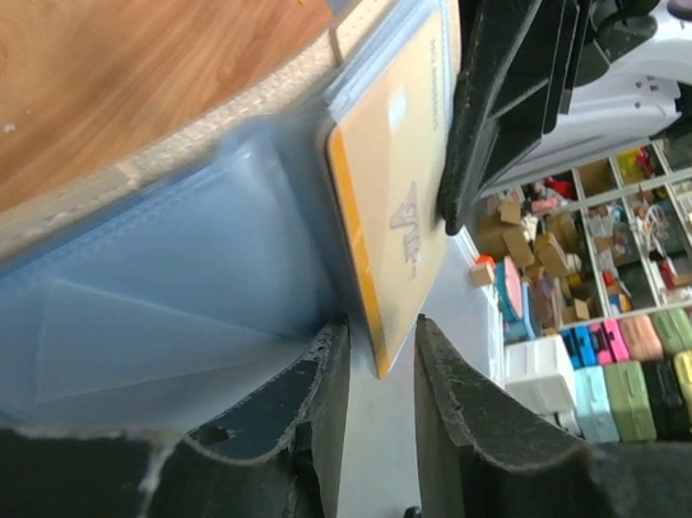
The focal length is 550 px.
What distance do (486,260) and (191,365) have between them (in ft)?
2.826

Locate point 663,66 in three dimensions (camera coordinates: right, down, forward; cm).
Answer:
(23.1, -14.1, 38.3)

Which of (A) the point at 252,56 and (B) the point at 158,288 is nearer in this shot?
(B) the point at 158,288

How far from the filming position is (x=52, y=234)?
0.098 meters

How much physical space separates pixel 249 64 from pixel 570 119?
0.277 m

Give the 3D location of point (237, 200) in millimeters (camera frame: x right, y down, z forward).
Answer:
(-20, -11, 106)

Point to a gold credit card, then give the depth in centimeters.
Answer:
(396,178), 13.5 centimeters

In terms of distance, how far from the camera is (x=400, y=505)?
19.48 inches

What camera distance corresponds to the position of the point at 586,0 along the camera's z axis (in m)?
0.192

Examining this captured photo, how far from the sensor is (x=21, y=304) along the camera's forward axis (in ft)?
0.332

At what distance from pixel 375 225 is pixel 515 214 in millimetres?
4528

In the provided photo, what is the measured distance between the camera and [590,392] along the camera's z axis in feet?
13.114

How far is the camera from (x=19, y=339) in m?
0.105

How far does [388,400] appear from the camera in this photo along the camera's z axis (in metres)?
0.530

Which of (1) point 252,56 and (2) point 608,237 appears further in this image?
(2) point 608,237

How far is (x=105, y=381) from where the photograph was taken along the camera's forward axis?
119 mm

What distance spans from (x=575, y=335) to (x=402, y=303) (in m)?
4.552

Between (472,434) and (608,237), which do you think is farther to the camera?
(608,237)
